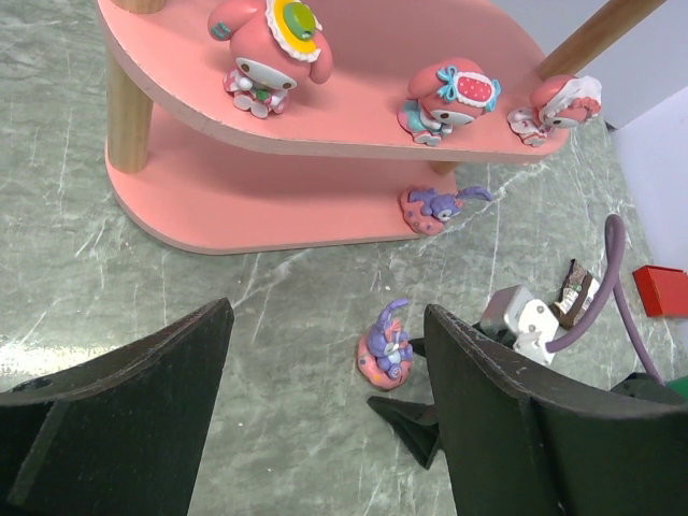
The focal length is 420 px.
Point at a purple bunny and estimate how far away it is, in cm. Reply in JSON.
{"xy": [385, 335], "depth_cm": 40.3}
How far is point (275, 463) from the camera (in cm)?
35.4
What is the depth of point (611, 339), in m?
0.622
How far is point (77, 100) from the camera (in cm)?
38.8
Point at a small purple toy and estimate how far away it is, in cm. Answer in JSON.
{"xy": [428, 209], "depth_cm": 44.8}
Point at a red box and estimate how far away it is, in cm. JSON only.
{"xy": [662, 285], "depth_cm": 69.5}
